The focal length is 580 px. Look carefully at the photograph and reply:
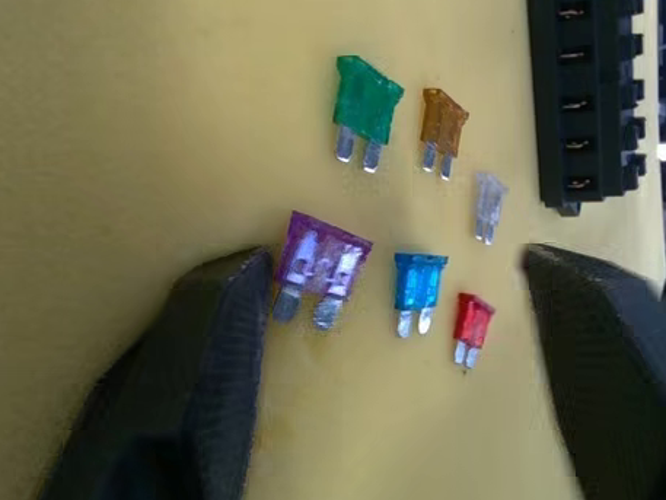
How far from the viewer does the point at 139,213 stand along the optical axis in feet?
0.256

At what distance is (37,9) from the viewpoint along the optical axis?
0.216 ft

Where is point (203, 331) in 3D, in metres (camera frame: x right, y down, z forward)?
(-0.014, 0.009, 0.064)

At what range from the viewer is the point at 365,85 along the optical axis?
0.366 feet

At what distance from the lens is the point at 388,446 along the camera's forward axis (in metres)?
0.129

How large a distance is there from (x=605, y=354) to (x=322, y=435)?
0.187 ft

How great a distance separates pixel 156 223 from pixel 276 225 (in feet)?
0.082

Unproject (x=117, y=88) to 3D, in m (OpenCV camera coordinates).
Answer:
(-0.028, -0.021, 0.074)

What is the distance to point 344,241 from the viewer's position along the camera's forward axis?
10.7 cm

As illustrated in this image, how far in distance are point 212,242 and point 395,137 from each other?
57 mm

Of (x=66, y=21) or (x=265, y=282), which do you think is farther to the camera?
(x=265, y=282)

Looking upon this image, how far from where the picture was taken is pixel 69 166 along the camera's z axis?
0.230ft

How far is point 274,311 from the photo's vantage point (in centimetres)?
9.9

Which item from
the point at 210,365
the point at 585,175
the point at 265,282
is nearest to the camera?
the point at 210,365

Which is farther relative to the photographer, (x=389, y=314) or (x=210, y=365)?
(x=389, y=314)

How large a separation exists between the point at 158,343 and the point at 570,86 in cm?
18.4

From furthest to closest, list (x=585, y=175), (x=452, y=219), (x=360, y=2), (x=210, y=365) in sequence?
(x=585, y=175)
(x=452, y=219)
(x=360, y=2)
(x=210, y=365)

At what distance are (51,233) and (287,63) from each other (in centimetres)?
5.1

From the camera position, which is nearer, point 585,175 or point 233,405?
point 233,405

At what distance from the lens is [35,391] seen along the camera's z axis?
6.9 cm

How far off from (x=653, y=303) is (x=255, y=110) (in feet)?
0.213

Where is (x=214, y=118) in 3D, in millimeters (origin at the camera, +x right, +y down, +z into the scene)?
(-18, -20, 87)

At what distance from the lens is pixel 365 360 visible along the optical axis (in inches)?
4.78
